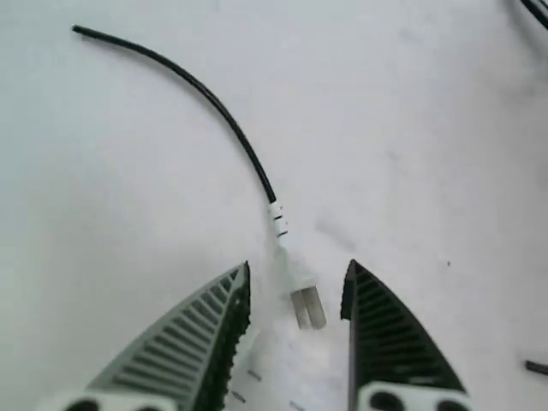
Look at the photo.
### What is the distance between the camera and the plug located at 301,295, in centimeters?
around 17.2 cm

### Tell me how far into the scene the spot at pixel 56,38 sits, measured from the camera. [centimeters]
around 18.9 cm

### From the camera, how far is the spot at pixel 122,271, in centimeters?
around 19.0 cm

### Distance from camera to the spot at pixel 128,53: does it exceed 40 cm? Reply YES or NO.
NO

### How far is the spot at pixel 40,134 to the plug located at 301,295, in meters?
around 0.151 m

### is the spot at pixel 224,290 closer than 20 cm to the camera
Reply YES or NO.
YES

